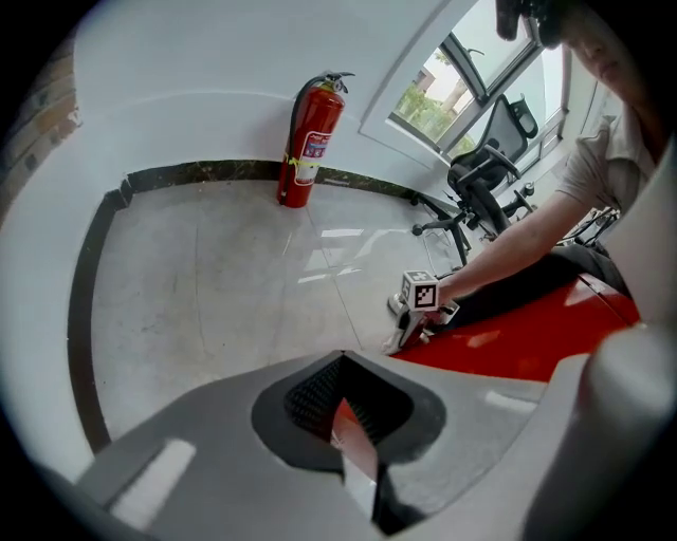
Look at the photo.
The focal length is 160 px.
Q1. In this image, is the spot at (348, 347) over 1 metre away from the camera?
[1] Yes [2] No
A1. 2

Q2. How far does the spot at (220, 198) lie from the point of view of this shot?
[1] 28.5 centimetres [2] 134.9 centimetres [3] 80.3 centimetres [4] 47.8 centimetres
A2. 4

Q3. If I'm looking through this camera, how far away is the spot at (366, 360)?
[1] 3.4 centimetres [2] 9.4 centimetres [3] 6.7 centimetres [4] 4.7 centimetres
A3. 2

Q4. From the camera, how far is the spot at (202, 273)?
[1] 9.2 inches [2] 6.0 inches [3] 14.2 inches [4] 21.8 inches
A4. 3

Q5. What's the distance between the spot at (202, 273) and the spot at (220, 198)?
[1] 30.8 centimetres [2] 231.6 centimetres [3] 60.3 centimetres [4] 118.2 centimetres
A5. 1

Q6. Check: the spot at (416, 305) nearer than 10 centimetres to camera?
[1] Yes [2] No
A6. 2

